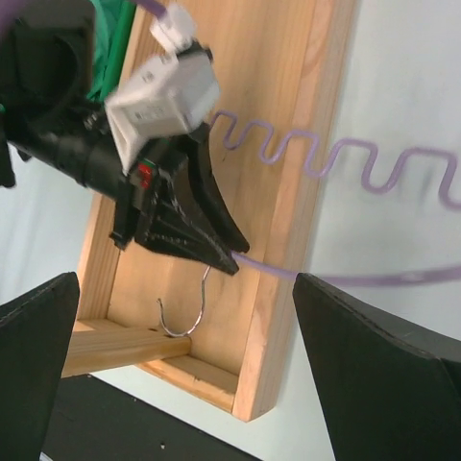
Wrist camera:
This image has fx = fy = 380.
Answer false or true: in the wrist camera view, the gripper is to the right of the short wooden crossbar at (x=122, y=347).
True

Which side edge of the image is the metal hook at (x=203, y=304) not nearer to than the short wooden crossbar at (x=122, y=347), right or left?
Left

